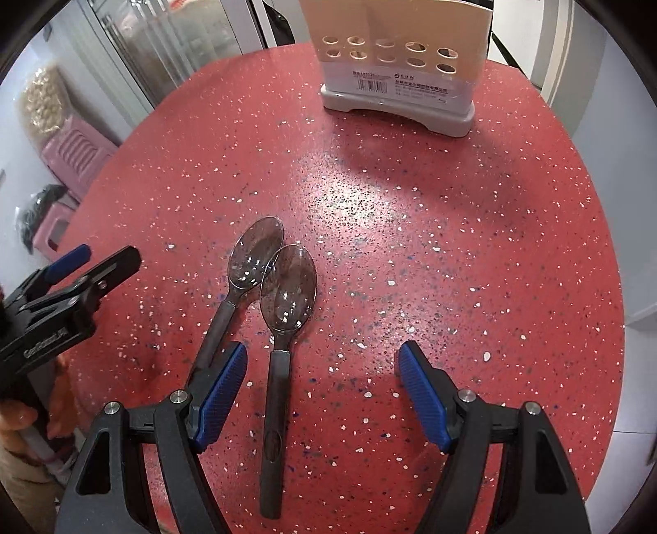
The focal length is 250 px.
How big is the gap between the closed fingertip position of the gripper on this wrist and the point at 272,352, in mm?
28

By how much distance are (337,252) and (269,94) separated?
263 mm

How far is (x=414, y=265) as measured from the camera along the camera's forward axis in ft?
0.469

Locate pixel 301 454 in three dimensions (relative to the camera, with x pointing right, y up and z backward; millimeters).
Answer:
(-11, -94, -113)

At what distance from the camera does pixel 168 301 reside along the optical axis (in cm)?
16.5

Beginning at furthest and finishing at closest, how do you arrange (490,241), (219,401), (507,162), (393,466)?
(507,162) → (490,241) → (393,466) → (219,401)

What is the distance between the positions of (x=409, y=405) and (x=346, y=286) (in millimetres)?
76

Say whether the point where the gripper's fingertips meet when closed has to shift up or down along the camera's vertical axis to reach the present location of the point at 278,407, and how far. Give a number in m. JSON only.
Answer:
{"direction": "down", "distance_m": 0.030}

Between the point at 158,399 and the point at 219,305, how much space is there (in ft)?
0.283

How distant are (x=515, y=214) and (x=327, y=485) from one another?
21.7cm

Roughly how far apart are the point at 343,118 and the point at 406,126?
2.44 inches

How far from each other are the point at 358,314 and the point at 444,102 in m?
0.188

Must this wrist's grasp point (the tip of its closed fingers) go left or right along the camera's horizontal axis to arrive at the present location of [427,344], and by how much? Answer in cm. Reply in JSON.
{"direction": "right", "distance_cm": 5.6}

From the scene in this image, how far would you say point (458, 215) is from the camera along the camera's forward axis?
15.0cm

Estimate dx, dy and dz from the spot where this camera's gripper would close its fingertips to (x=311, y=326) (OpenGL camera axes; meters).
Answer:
(-0.007, 0.011, -0.011)

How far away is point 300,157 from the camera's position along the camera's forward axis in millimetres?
195

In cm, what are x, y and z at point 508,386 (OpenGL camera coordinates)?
(10.6, -6.0, -10.5)

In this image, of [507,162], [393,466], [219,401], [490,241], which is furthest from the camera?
[507,162]

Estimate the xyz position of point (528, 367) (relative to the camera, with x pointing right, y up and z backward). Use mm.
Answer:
(123, -51, -106)

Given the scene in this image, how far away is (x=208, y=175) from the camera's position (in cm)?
21.1

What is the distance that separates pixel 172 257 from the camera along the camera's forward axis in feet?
0.589

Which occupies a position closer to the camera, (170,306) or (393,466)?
(393,466)

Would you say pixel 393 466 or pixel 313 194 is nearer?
pixel 393 466

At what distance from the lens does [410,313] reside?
0.133 m

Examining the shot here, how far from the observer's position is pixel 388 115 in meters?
0.202

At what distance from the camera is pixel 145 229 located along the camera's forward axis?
202 mm
